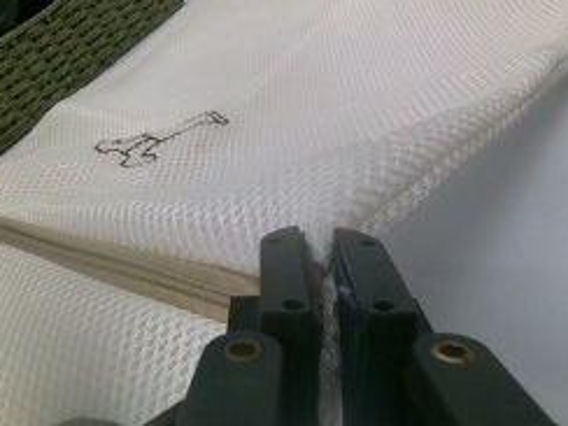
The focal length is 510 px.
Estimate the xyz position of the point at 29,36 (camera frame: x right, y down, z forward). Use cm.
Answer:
(-22.2, -15.4, 44.0)

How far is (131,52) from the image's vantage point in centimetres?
51.4

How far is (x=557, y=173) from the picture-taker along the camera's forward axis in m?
0.22

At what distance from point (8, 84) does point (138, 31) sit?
0.15m

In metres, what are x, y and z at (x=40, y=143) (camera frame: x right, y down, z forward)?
(-0.203, -0.058, 0.419)

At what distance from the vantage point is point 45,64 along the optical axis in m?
0.45

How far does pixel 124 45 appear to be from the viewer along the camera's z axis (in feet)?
1.69

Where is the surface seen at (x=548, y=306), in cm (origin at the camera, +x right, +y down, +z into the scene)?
(9.4, 3.3, 18.0)

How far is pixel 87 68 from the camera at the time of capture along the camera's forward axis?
485 mm

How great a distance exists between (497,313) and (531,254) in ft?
0.10

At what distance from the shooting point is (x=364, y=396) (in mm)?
77

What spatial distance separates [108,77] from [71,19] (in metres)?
0.06

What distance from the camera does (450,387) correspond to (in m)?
0.06

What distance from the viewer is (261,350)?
70 mm

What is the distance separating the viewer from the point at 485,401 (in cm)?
6.0
